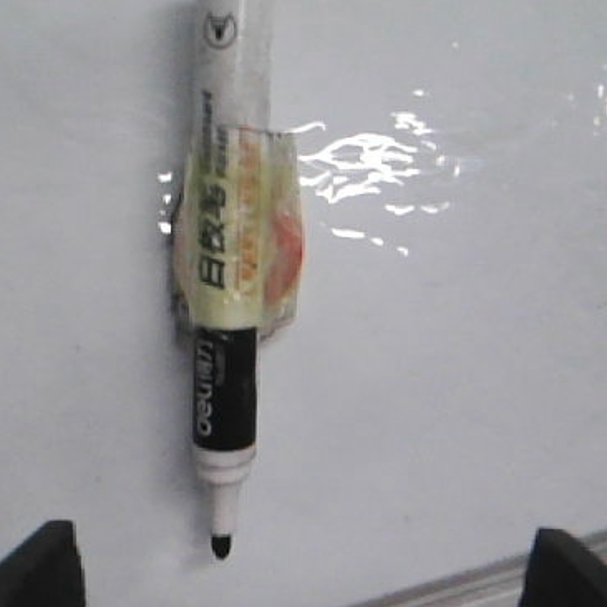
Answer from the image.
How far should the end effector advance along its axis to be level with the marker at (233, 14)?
About 0.070 metres.
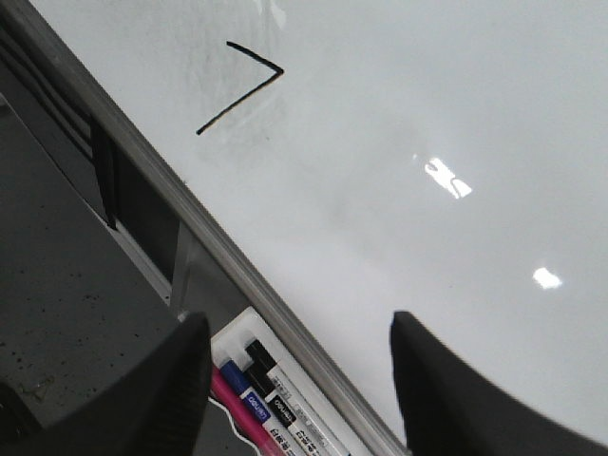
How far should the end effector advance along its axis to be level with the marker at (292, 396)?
About 0.251 metres.
